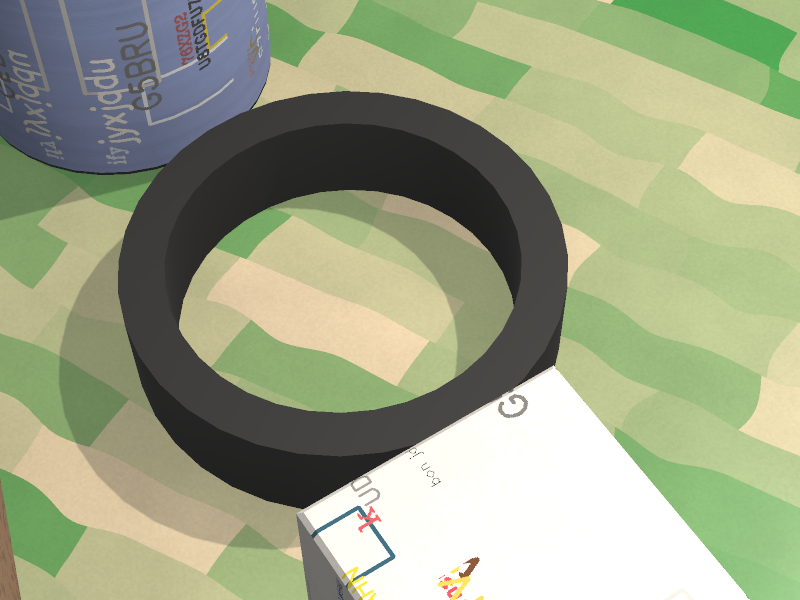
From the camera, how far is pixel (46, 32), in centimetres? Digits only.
33.0
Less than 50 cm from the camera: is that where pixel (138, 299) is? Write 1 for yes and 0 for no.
1
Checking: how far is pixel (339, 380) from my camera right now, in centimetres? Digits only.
34.0
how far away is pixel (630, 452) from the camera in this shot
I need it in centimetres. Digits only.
32.9
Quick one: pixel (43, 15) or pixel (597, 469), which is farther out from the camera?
pixel (43, 15)
